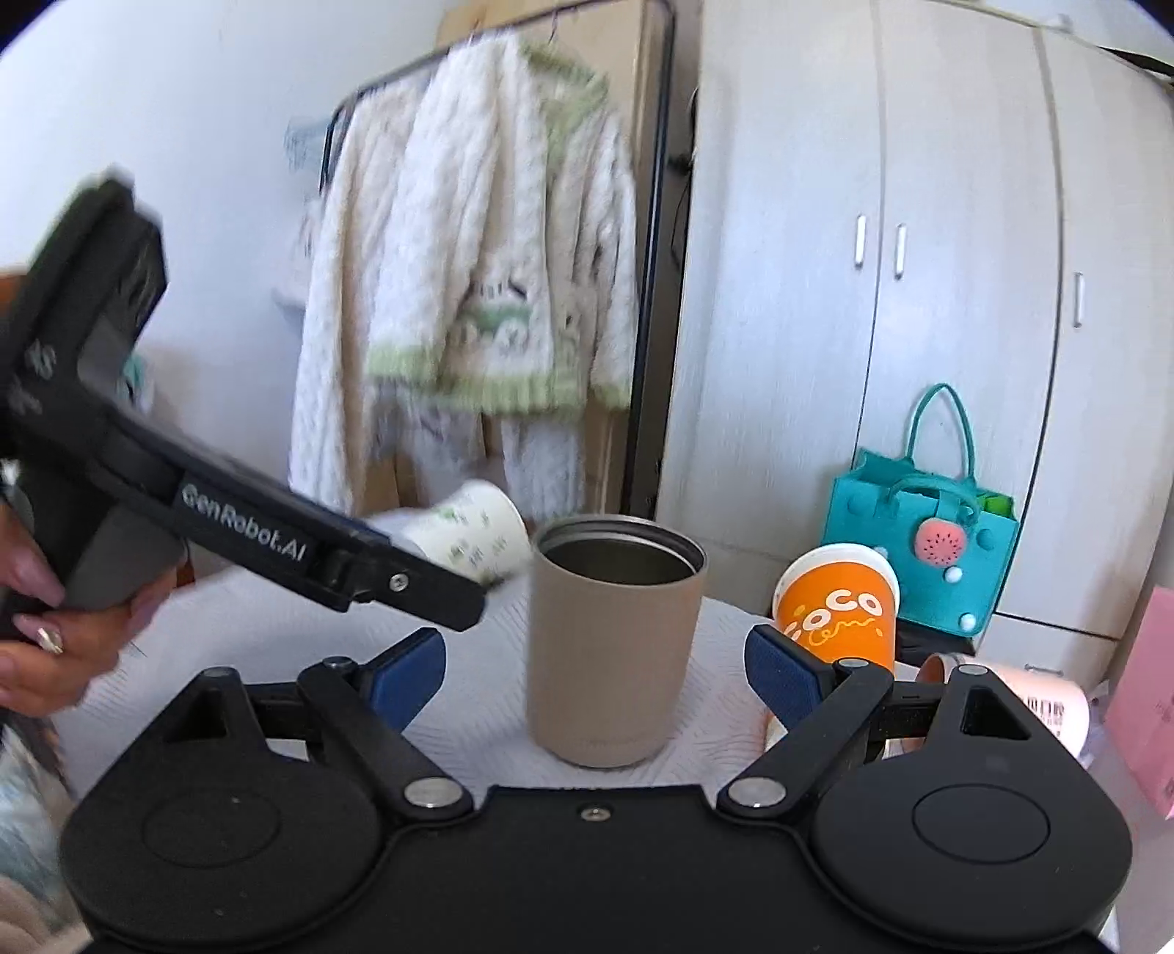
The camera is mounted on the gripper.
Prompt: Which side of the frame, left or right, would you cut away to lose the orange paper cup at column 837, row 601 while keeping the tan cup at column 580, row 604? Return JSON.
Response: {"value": "right"}

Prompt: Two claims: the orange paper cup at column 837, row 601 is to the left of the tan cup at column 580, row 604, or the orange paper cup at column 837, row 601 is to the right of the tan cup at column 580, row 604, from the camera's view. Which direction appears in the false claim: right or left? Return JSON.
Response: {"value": "left"}

